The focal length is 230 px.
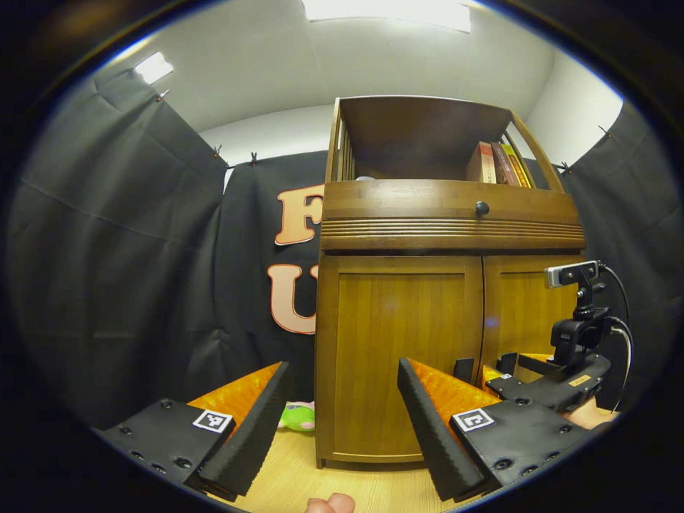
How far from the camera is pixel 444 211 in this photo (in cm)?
35.9

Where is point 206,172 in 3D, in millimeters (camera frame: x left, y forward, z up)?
(656, 900, 471)

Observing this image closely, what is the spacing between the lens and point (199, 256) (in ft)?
2.696

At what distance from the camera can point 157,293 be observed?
585 millimetres

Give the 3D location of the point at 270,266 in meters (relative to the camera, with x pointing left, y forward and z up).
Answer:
(0.303, 0.931, -0.045)

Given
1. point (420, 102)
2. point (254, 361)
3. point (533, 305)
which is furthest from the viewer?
point (254, 361)

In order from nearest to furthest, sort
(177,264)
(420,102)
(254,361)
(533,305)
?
(533,305) < (420,102) < (177,264) < (254,361)

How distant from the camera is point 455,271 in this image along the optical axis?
340 mm

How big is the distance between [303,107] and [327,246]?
2.115 m

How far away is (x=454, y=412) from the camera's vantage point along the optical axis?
2.83 inches

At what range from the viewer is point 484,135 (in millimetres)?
586

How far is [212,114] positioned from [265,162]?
59.79 inches

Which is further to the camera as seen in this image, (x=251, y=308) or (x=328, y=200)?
(x=251, y=308)

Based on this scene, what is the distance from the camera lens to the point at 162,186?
2.016ft

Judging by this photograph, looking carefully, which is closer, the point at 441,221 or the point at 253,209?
the point at 441,221

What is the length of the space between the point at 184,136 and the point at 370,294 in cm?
105.3

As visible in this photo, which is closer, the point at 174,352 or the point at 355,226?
the point at 355,226

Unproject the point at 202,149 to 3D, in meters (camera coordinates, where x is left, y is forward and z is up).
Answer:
(0.677, 0.843, 0.598)

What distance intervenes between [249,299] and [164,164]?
75.3cm

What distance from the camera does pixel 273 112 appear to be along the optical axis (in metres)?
1.770

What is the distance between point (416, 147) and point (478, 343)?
75.8 cm

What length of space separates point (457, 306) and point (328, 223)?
0.268 metres

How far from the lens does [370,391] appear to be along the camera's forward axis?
31.8cm
